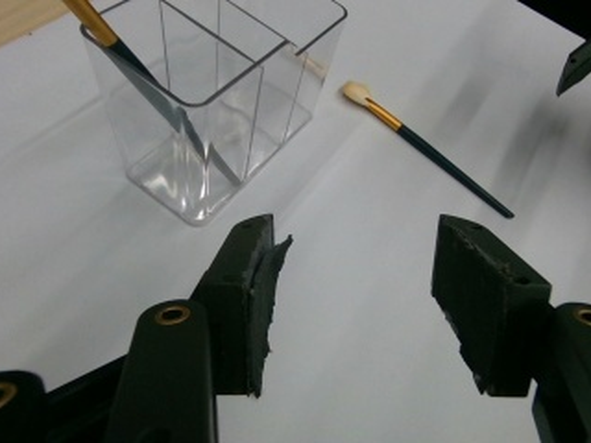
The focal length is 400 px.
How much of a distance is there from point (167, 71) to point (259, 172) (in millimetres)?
82

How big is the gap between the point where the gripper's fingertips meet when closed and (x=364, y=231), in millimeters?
150

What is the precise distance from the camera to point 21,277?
0.210m

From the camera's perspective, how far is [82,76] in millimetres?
277

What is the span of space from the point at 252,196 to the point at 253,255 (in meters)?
0.177

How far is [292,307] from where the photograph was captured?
22.8cm

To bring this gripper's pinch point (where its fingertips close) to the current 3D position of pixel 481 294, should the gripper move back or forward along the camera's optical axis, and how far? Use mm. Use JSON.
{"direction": "back", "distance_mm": 36}

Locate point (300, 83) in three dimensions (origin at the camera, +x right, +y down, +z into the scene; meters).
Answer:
(0.003, -0.078, 0.227)

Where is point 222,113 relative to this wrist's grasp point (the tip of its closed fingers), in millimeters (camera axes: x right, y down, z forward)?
(-47, -53, 58)

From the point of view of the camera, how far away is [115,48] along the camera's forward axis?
0.168 meters

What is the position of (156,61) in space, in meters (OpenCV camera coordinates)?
(-0.070, -0.081, 0.207)

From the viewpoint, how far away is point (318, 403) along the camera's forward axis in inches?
8.15

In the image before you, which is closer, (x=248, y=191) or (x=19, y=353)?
(x=19, y=353)

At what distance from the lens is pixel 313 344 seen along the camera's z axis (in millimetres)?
221

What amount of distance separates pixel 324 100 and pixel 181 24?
0.462 feet

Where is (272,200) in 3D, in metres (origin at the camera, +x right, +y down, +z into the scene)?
(-0.014, -0.014, 0.259)

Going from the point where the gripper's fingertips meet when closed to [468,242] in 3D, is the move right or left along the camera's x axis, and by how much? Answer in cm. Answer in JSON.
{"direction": "right", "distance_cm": 2.0}

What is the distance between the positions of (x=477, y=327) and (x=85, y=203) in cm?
22.3

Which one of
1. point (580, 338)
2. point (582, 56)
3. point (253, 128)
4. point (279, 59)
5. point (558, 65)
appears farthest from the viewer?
point (558, 65)

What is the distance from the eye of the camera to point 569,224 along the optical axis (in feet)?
0.978

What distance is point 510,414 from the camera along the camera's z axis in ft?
0.727

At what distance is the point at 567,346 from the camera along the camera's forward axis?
59mm

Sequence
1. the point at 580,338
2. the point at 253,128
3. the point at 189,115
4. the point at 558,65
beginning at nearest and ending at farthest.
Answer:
1. the point at 580,338
2. the point at 189,115
3. the point at 253,128
4. the point at 558,65

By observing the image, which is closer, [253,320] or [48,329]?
[253,320]

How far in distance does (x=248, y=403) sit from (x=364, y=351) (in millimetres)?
69

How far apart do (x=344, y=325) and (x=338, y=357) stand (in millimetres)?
18

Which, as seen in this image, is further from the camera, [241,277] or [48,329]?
[48,329]
